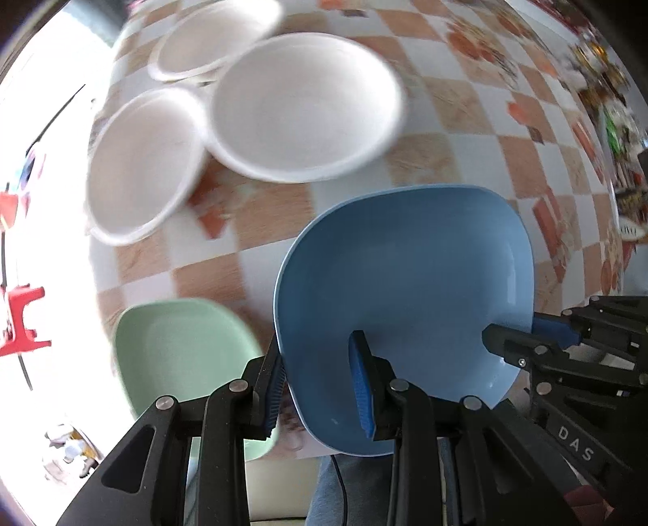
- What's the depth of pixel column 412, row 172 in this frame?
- 5.3 inches
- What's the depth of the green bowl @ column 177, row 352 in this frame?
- 5.6 inches
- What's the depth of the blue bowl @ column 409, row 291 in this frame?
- 4.7 inches
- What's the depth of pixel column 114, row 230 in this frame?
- 5.4 inches
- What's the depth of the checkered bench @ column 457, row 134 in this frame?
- 5.2 inches
